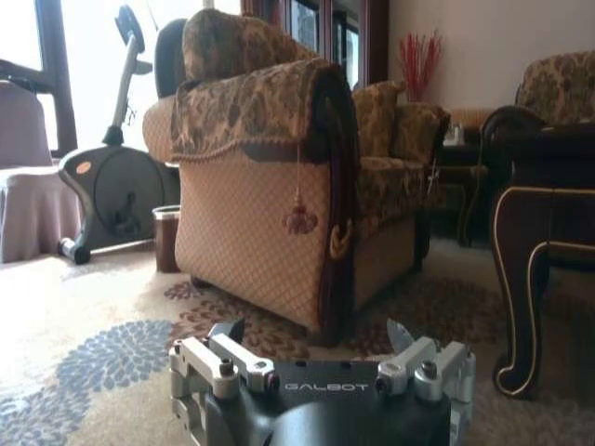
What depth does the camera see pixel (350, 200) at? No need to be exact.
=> 99cm
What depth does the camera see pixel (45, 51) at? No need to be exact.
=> 242cm
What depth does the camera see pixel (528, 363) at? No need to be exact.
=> 75cm
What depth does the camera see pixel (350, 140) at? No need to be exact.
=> 97cm
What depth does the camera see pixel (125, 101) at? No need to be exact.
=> 206cm
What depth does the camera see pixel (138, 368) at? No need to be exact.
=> 90cm
